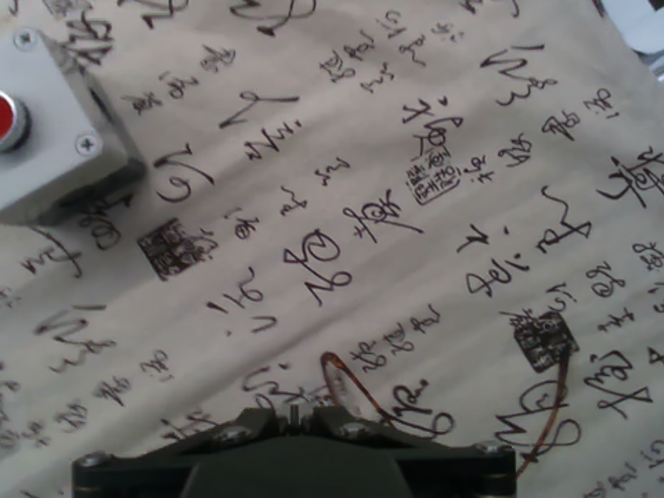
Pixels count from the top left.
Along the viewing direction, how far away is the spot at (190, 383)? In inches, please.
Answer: 14.7
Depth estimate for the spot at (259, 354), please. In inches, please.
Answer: 14.8
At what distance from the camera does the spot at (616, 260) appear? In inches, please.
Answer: 15.1
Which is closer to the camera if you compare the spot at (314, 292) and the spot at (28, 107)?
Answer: spot at (28, 107)
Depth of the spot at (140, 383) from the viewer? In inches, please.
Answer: 14.6
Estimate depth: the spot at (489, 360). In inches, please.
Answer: 15.0
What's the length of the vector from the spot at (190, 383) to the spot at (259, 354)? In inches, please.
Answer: 1.8
